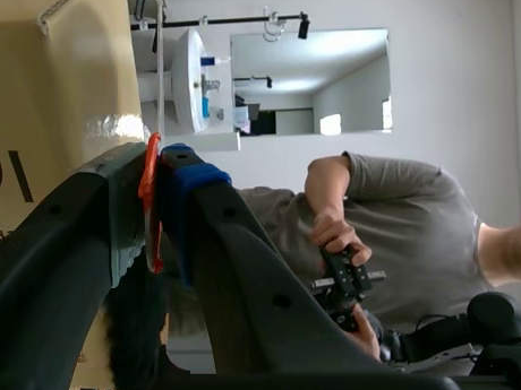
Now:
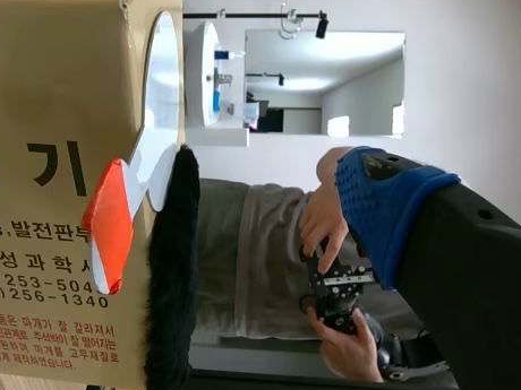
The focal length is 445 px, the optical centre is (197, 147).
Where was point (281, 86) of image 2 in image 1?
[270, 88]
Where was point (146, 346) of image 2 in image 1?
[108, 342]
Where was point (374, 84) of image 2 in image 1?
[361, 80]
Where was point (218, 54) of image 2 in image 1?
[204, 61]
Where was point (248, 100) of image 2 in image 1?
[238, 104]
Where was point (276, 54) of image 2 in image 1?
[263, 57]
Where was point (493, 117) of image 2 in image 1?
[479, 105]
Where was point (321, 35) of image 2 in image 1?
[303, 36]
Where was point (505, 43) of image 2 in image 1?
[486, 32]
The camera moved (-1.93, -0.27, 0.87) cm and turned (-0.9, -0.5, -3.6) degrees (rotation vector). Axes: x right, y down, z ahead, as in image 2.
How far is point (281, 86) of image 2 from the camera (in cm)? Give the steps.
Same point in image 1: (270, 88)
Lens distortion: small
Corrected for the turn = (270, 88) rotated by (0.9, 0.5, 3.6) degrees = (278, 86)
Shift in x = 278 - 281 = -3 px, too small to triangulate
Depth by eye ≈ 257.9 cm
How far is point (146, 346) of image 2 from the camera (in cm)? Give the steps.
Same point in image 1: (108, 342)
Lens distortion: small
Corrected for the turn = (108, 342) rotated by (0.9, 0.5, 3.6) degrees = (101, 328)
Shift in x = 101 - 146 = -45 px
Pixels from centre = 101 - 197 = -96 px
Depth = (focal length * move right - pixels from centre * move ahead) / shift = (445 * (-1.93) - (-96) * 0.87) / (-45) = (-858.85 - (-83.52)) / (-45) = -775.33 / (-45) = 17.2 cm
